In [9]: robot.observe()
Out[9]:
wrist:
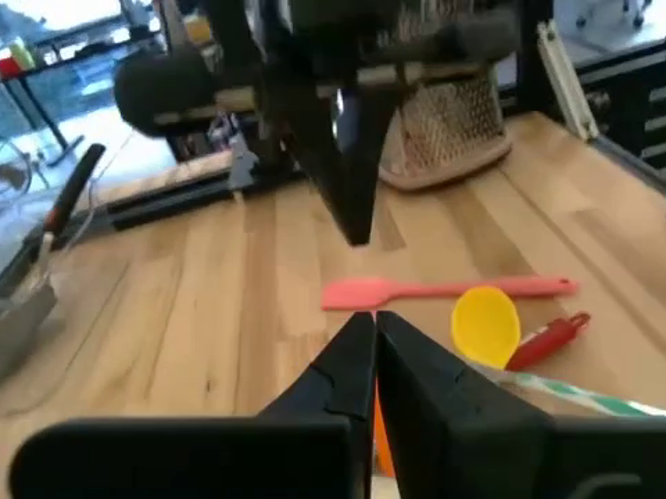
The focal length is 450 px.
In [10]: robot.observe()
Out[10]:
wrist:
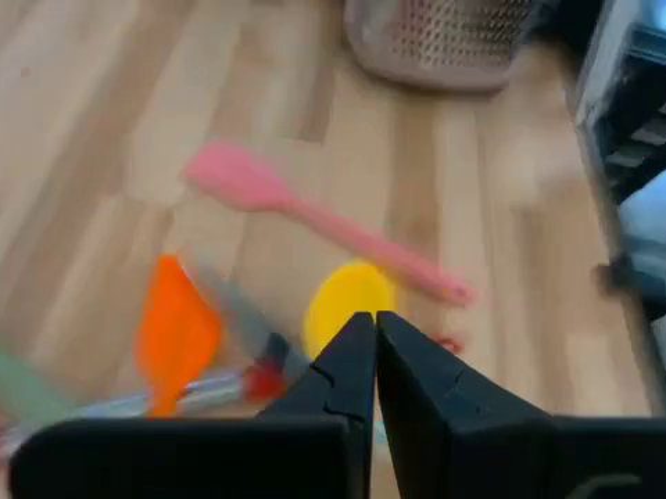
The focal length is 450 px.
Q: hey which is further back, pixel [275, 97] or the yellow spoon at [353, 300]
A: Pixel [275, 97].
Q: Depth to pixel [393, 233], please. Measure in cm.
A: 31.2 cm.
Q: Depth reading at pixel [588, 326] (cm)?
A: 30.8 cm.
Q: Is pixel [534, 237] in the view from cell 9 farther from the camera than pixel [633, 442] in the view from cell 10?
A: Yes.
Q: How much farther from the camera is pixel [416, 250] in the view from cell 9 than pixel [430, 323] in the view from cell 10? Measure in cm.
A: 15.0 cm.
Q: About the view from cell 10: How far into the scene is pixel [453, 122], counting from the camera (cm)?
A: 38.7 cm.
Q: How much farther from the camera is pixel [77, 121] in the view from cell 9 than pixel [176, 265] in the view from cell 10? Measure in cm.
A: 380.1 cm.
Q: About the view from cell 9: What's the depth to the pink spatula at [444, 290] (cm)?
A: 37.5 cm.
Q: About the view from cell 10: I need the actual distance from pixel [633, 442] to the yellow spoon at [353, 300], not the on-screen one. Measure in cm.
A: 20.8 cm.
